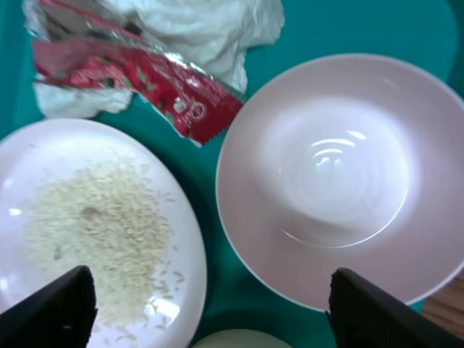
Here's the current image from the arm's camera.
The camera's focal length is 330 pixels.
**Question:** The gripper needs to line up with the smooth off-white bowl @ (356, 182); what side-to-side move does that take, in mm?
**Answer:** Right 82 millimetres.

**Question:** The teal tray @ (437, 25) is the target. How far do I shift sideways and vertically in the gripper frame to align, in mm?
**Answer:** Right 122 millimetres, then up 67 millimetres.

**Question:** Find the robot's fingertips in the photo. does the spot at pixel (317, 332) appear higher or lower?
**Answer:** Lower.

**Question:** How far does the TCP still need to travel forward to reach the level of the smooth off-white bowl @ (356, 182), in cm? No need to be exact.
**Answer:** 9 centimetres.

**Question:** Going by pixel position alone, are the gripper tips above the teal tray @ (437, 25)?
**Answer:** No.

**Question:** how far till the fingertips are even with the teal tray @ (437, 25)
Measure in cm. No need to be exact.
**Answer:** 12 centimetres.

